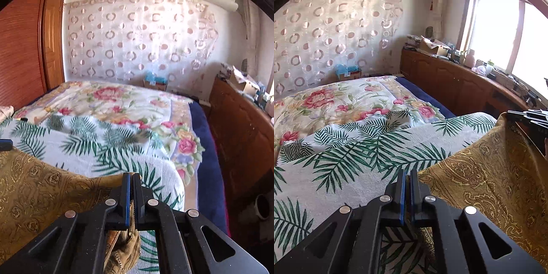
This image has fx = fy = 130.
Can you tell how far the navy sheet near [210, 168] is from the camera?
Close to 0.556 m.
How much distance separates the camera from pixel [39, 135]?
The depth is 0.237 m.
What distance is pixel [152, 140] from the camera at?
0.568 m or so.
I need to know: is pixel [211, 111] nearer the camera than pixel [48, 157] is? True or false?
False.
